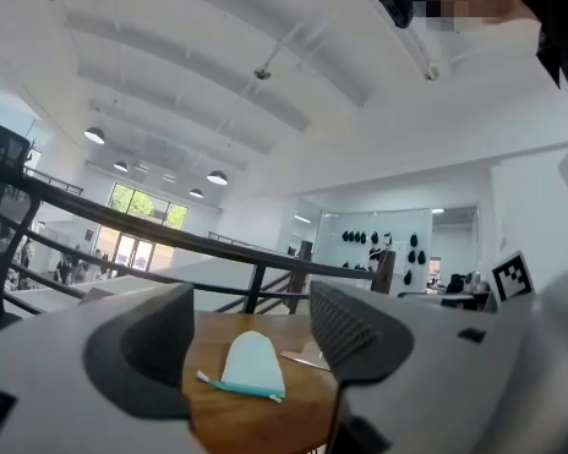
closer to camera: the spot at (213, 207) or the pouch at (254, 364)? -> The pouch at (254, 364), it seems.
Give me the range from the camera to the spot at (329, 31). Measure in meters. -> 1.571 m from the camera.
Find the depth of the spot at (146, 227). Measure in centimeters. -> I'd estimate 64.5 cm.
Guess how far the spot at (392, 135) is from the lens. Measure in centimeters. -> It's roughly 218.2 cm from the lens.
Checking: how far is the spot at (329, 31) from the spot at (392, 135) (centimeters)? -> Somewhere around 160.5 cm.
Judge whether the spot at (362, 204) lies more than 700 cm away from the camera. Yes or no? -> no
